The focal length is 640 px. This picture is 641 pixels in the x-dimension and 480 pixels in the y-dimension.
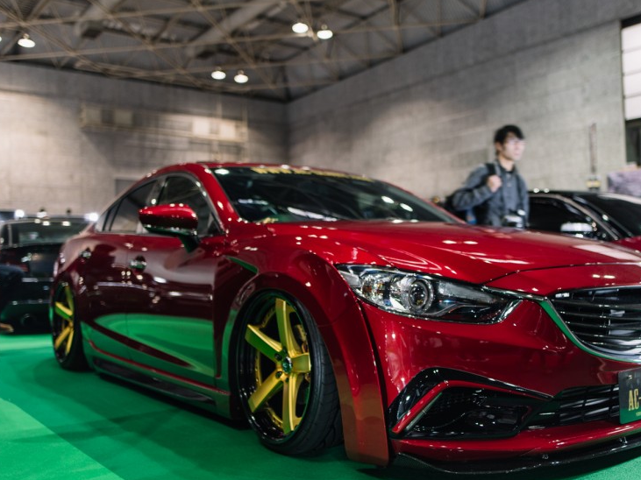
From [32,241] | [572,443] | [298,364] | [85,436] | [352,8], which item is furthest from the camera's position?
[352,8]

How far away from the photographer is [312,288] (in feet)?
6.86

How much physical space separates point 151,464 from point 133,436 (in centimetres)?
39

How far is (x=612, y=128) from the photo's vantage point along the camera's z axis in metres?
15.2

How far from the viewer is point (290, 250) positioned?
7.44 feet

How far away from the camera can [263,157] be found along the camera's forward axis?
26280 mm

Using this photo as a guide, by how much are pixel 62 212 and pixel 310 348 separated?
21.8 metres

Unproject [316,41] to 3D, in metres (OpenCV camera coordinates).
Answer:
(-0.12, -6.60, 21.34)

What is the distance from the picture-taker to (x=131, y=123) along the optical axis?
23.8 meters

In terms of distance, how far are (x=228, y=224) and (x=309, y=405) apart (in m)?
0.90

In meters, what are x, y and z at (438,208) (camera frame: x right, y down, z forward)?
(0.63, -0.17, 3.37)

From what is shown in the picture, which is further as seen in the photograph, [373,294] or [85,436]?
[85,436]

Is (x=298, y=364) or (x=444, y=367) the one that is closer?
(x=444, y=367)

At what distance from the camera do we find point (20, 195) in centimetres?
2157

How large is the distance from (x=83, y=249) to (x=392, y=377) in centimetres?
265

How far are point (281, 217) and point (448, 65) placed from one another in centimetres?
1823

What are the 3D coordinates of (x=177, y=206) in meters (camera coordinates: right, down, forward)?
(-0.61, -0.14, 2.80)

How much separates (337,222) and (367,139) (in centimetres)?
2078

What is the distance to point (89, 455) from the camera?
2507 millimetres

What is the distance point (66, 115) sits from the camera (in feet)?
74.8

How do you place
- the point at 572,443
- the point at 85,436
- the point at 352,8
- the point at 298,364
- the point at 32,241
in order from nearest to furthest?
the point at 572,443 → the point at 298,364 → the point at 85,436 → the point at 32,241 → the point at 352,8

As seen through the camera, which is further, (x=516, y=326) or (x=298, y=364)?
(x=298, y=364)

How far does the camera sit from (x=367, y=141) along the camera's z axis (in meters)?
23.0
